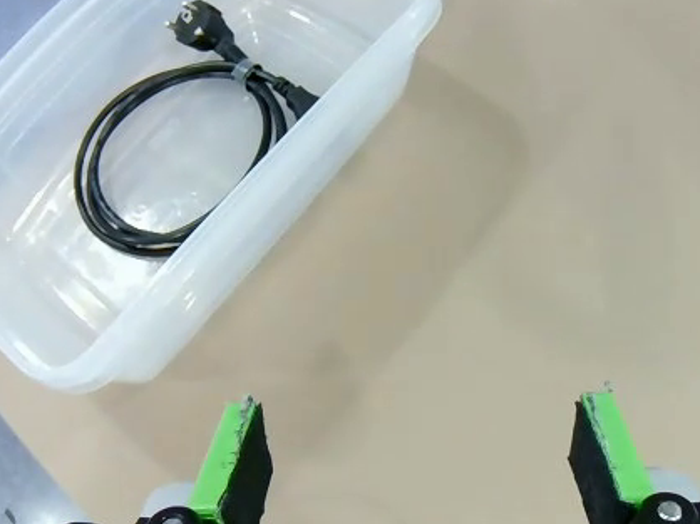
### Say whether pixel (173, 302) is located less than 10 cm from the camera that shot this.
no

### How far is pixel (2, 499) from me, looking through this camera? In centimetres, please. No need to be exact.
about 122 cm

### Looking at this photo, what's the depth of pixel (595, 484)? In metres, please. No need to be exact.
about 0.11 m

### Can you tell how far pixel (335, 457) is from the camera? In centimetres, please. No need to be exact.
about 36 cm

